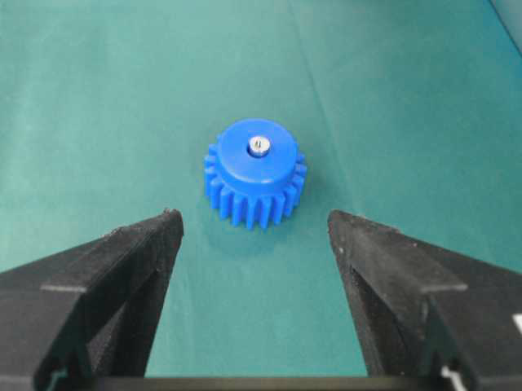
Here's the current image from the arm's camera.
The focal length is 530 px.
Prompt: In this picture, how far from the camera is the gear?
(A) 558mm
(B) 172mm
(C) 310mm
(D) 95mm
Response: (C)

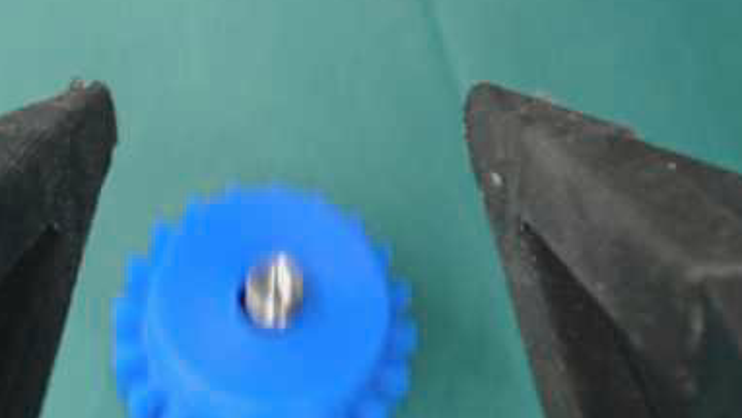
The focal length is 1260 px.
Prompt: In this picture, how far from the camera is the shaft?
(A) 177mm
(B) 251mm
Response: (B)

